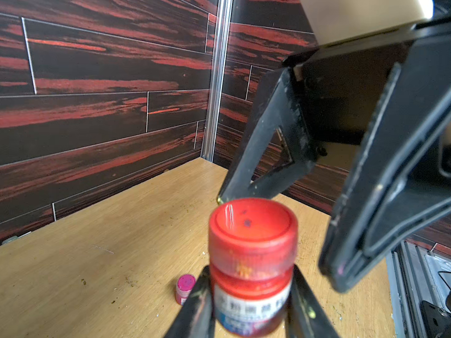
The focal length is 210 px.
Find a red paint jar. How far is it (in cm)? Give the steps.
Location: (252, 236)
Edges: (210, 266), (292, 268)
Apparent size = √((292 − 210)² + (268 − 266)²) = 82 px
True size ≈ 2.8 cm
Distance from the camera = focal length × true size ÷ apparent size = 210 × 2.8 ÷ 82 = 7.2 cm
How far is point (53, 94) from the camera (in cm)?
38.0
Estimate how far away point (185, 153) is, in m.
0.787
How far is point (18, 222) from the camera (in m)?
0.408
